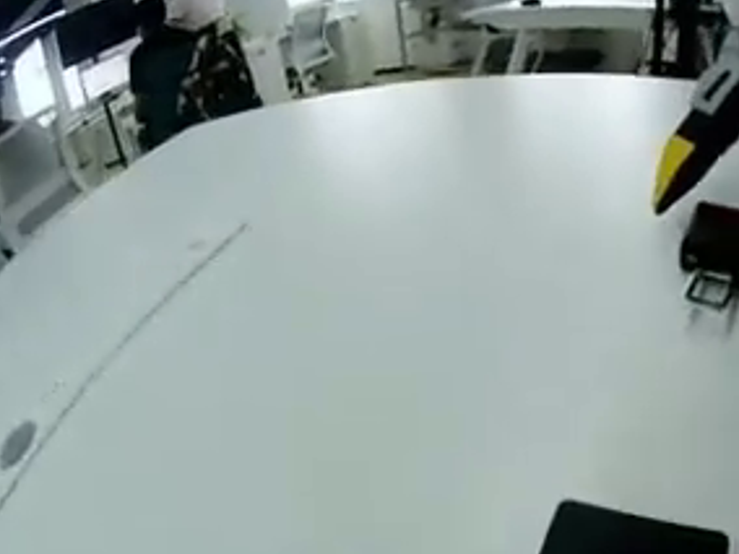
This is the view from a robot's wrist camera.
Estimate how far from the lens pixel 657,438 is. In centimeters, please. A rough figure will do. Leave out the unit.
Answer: 17
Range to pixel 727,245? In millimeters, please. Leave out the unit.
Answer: 226
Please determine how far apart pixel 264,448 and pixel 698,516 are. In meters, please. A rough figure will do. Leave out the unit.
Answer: 0.18
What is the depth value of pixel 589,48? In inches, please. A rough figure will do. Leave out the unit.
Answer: 88
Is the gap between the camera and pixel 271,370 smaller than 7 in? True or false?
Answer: false
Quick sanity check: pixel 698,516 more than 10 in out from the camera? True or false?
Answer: false
